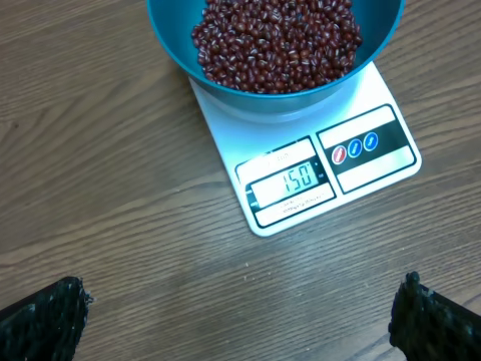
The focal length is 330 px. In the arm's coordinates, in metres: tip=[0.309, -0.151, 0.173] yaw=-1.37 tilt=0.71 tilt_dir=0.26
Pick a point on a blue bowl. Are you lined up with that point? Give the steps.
Blue bowl: pixel (168, 50)
Going straight down, the gripper lands at: (254, 275)
Gap right in the image: about -0.051 m
Gap up in the image: about 0.136 m
Image right, in the arm's axes = (cos(yaw), sin(yaw)) = (cos(-1.37), sin(-1.37)) = (0.199, -0.980)
Image up, in the arm's axes = (-sin(yaw), cos(yaw)) = (0.980, 0.199)
Move = gap right * image right + gap up * image up = -0.051 * (0.199, -0.980) + 0.136 * (0.980, 0.199) = (0.123, 0.077) m
New position = tip + move = (0.309, -0.151) + (0.123, 0.077) = (0.432, -0.074) m
Distance to move = sqrt(0.123^2 + 0.077^2) = 0.145 m
Lined up (within 0.02 m)? 0.145 >= 0.02, so no
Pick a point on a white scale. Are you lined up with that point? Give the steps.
White scale: pixel (379, 164)
Going straight down, the gripper lands at: (254, 275)
Gap right in the image: about 0.102 m
Gap up in the image: about 0.088 m
Image right, in the arm's axes = (cos(yaw), sin(yaw)) = (cos(-1.37), sin(-1.37)) = (0.199, -0.980)
Image up, in the arm's axes = (-sin(yaw), cos(yaw)) = (0.980, 0.199)
Move = gap right * image right + gap up * image up = 0.102 * (0.199, -0.980) + 0.088 * (0.980, 0.199) = (0.107, -0.082) m
New position = tip + move = (0.309, -0.151) + (0.107, -0.082) = (0.416, -0.233) m
Distance to move = sqrt(0.107^2 + (-0.082)^2) = 0.135 m
Lined up (within 0.02 m)? 0.135 >= 0.02, so no
